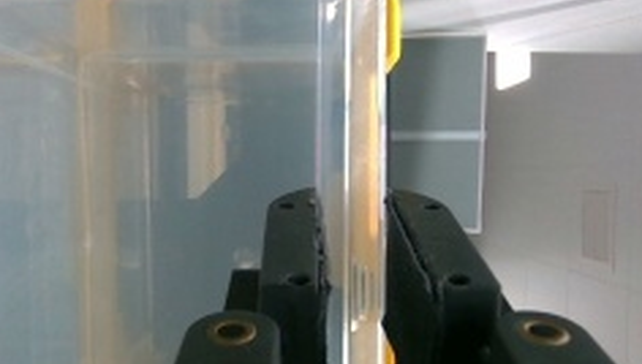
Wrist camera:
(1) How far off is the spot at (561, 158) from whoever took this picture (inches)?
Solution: 101.6 in.
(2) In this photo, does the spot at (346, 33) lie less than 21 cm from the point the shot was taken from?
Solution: Yes.
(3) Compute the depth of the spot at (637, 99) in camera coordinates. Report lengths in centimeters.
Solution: 221.8 cm.
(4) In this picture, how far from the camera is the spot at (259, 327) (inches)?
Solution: 2.9 in.
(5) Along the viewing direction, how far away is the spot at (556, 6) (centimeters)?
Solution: 177.4 cm.
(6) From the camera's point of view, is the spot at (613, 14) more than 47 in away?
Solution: Yes.
